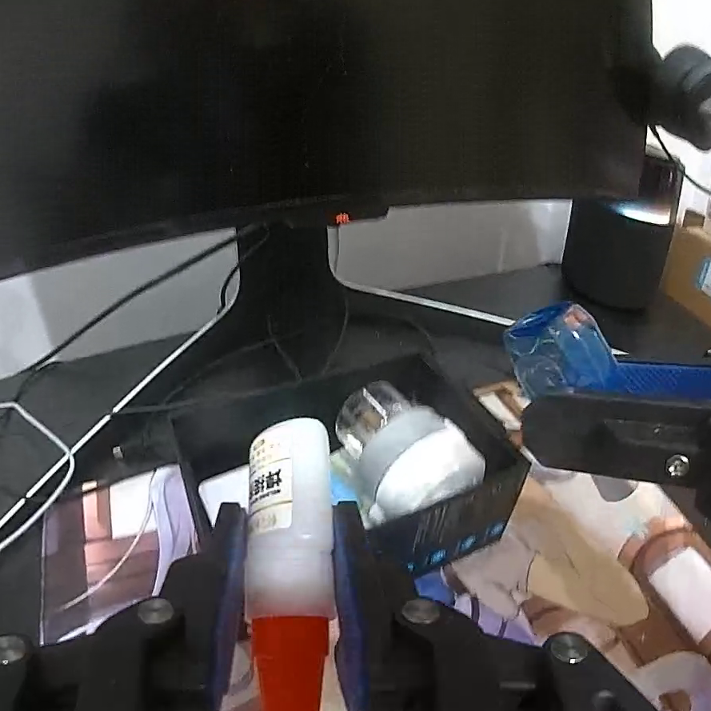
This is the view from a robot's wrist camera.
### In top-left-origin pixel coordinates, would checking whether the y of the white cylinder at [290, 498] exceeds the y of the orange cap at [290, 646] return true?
no

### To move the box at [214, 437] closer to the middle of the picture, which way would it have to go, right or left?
right

